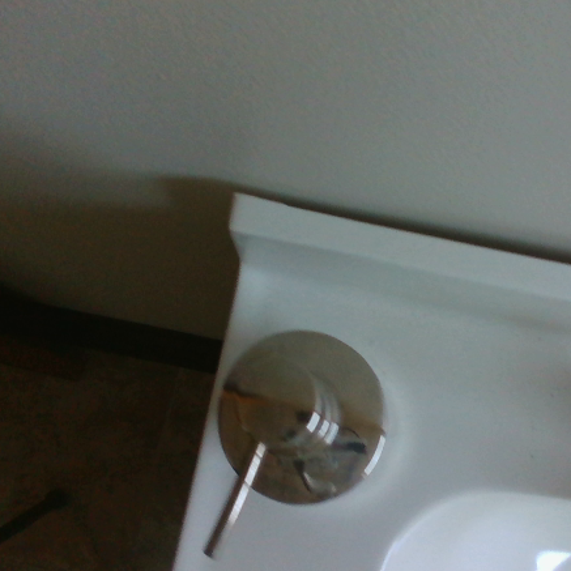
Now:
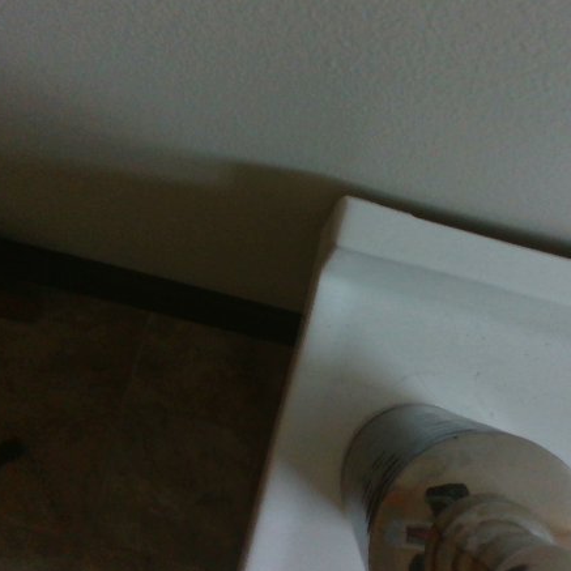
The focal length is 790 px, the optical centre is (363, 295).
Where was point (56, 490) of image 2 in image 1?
[98, 536]
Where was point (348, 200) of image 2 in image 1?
[236, 196]
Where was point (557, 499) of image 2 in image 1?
[346, 374]
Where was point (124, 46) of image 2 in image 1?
[49, 85]
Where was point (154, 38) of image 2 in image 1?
[63, 77]
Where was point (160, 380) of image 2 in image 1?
[190, 430]
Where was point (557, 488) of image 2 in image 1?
[347, 366]
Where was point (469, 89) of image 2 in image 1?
[254, 90]
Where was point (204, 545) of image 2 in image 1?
out of view
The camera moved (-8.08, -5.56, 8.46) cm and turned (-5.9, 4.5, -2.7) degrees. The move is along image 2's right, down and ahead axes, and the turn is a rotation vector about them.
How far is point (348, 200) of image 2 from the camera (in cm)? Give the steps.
Same point in image 1: (236, 196)
Lens distortion: small
Without the rotation = (236, 196) rotated by (5.9, -4.5, 2.7) degrees = (175, 102)
Disparity in x = 175 - 348 = -173 px
Pixels from centre = 175 - 363 = -188 px
Depth = (focal length * move right - pixels from centre * move ahead) / disparity = (790 * (-8.08) - (-188) * 8.46) / (-173) = (-6383.2 - (-1590.48)) / (-173) = -4792.72 / (-173) = 27.7 cm
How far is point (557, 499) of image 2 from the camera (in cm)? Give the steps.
Same point in image 1: (346, 374)
Lens distortion: small
Without the rotation = (346, 374) rotated by (5.9, -4.5, 2.7) degrees = (282, 290)
Disparity in x = 282 - 557 = -275 px
Pixels from centre = 282 - 363 = -81 px
Depth = (focal length * move right - pixels from centre * move ahead) / disparity = (790 * (-8.08) - (-81) * 8.46) / (-275) = (-6383.2 - (-685.26)) / (-275) = -5697.94 / (-275) = 20.7 cm
